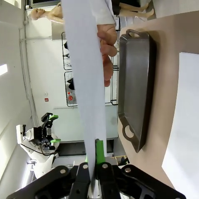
Is pixel (11, 142) more distant from the camera than 4.7 feet? True or false?
Answer:
true
Tell me how far into the scene pixel (13, 102) sits, measured from the camera.
Answer:
around 10 feet
How far off is pixel (80, 154) from pixel (0, 165)?
Answer:
around 11 feet
Pixel (0, 129) nearer to the lens than pixel (114, 146)? True or false?
Answer:
true
Length of the straight line joining pixel (11, 142) and pixel (13, 102)?
Answer:
around 3 feet
